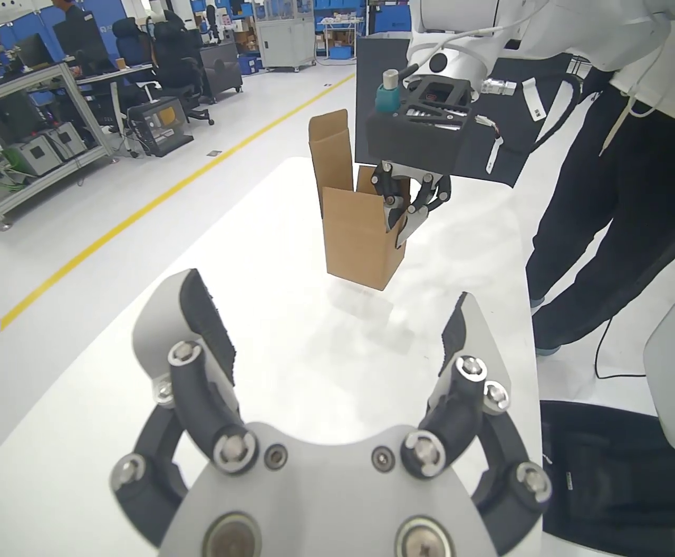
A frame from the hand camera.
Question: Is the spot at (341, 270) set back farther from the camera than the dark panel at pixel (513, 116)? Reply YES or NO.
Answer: NO

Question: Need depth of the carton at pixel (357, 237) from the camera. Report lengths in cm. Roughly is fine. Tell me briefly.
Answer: From where the picture was taken, the carton at pixel (357, 237) is about 29 centimetres away.

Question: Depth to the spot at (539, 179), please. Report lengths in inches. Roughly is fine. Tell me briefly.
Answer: The spot at (539, 179) appears at a camera distance of 75 inches.

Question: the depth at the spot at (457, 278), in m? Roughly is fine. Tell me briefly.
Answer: The depth of the spot at (457, 278) is 0.40 metres.

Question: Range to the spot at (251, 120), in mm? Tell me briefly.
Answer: Looking through the camera, the spot at (251, 120) is about 2993 millimetres away.

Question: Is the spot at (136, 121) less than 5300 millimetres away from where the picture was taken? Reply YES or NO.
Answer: YES

